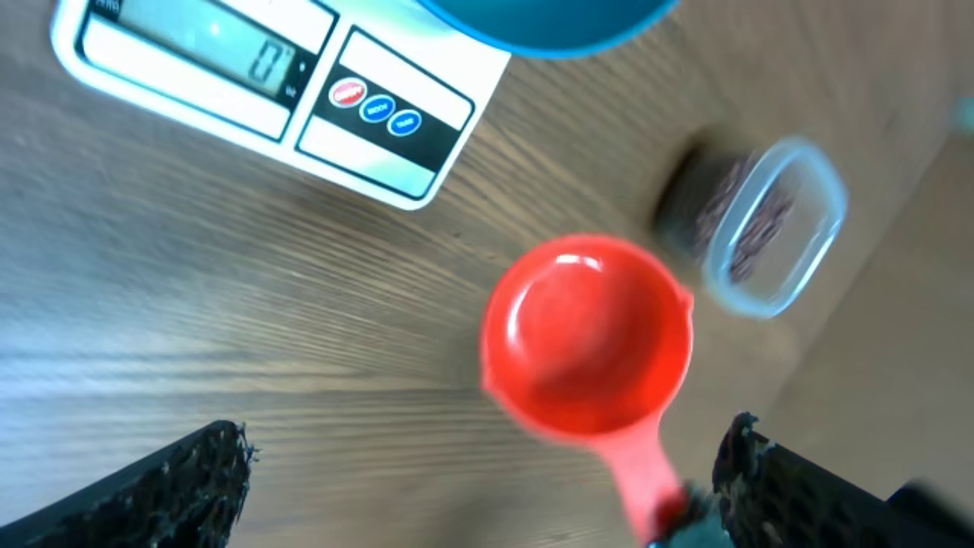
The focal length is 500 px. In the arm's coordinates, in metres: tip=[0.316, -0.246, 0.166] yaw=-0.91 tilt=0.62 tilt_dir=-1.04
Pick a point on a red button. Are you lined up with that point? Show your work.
Red button: at (350, 90)
Where the gripper would land if lowered straight down: (261, 185)
Offset right in the picture ~ 0.039 m
Offset up in the picture ~ 0.039 m
Picture right, in the arm's axes = (cos(yaw), sin(yaw)) = (cos(-0.91), sin(-0.91)) = (0.614, -0.790)
Picture up, in the arm's axes = (-sin(yaw), cos(yaw)) = (0.790, 0.614)
Move = offset right * picture right + offset up * picture up = 0.039 * (0.614, -0.790) + 0.039 * (0.790, 0.614) = (0.055, -0.007) m
Target = tip + move = (0.316, -0.246) + (0.055, -0.007) = (0.371, -0.253) m
Length of the move = sqrt(0.055**2 + (-0.007)**2) = 0.055 m
Lined up (within 0.02 m)? 0.055 >= 0.02, so no
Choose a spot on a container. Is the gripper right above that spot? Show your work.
Container: at (752, 206)
Where the gripper would land if lowered straight down: (261, 185)
Offset right in the picture ~ 0.272 m
Offset up in the picture ~ -0.044 m
Picture right, in the arm's axes = (cos(yaw), sin(yaw)) = (cos(-0.91), sin(-0.91)) = (0.614, -0.790)
Picture up, in the arm's axes = (-sin(yaw), cos(yaw)) = (0.790, 0.614)
Move = offset right * picture right + offset up * picture up = 0.272 * (0.614, -0.790) + (-0.044) * (0.790, 0.614) = (0.132, -0.242) m
Target = tip + move = (0.316, -0.246) + (0.132, -0.242) = (0.448, -0.488) m
Length of the move = sqrt(0.132**2 + (-0.242)**2) = 0.276 m
Lined up (within 0.02 m)? 0.276 >= 0.02, so no
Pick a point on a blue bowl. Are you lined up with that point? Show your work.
Blue bowl: at (553, 29)
Where the gripper would land if lowered straight down: (261, 185)
Offset right in the picture ~ 0.085 m
Offset up in the picture ~ 0.064 m
Picture right, in the arm's axes = (cos(yaw), sin(yaw)) = (cos(-0.91), sin(-0.91)) = (0.614, -0.790)
Picture up, in the arm's axes = (-sin(yaw), cos(yaw)) = (0.790, 0.614)
Move = offset right * picture right + offset up * picture up = 0.085 * (0.614, -0.790) + 0.064 * (0.790, 0.614) = (0.103, -0.028) m
Target = tip + move = (0.316, -0.246) + (0.103, -0.028) = (0.419, -0.274) m
Length of the move = sqrt(0.103**2 + (-0.028)**2) = 0.107 m
Lined up (within 0.02 m)? 0.107 >= 0.02, so no
